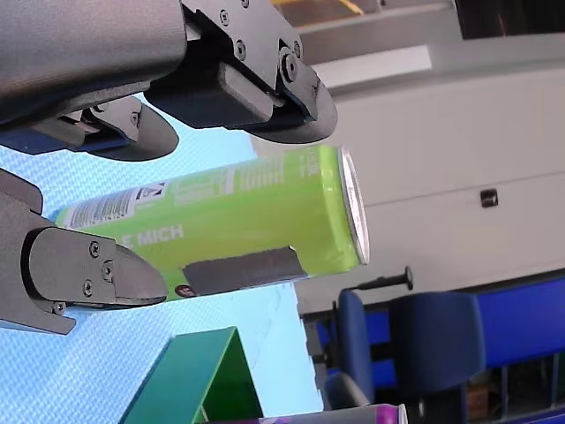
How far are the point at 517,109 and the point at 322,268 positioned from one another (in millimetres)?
2350

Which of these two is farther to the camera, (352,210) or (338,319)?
(338,319)

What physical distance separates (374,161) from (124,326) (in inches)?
86.06

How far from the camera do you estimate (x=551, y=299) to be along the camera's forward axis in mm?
2351

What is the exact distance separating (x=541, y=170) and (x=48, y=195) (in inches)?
95.24

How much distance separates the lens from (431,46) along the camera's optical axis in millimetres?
2295

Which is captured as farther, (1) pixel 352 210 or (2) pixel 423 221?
(2) pixel 423 221

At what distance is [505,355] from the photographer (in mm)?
2460

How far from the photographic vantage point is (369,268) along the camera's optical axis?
2.50 m

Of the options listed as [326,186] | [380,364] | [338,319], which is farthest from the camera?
[380,364]

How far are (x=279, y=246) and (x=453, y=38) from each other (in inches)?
94.82

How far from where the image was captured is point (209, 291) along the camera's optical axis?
0.27 m

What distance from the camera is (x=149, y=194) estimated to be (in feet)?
0.87

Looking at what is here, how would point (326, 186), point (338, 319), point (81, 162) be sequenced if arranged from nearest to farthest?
point (326, 186) < point (81, 162) < point (338, 319)

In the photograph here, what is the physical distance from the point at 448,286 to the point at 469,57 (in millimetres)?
1004

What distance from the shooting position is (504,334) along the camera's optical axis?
243.7 centimetres

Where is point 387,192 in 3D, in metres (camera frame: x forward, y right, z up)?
(2.409, 0.604, 0.208)

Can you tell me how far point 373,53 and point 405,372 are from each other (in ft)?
4.43

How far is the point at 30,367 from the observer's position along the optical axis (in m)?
0.24

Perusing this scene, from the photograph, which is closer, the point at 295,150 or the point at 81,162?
the point at 295,150

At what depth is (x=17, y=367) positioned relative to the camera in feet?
0.77

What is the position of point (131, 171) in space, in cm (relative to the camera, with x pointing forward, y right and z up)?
(37.8, -7.0, 4.5)

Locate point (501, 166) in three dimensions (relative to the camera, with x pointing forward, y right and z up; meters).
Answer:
(2.279, 1.103, 0.321)
